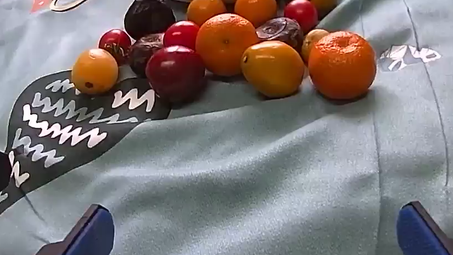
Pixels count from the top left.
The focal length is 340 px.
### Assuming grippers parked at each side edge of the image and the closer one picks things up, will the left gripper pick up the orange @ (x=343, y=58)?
no

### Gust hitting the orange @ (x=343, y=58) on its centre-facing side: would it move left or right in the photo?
right

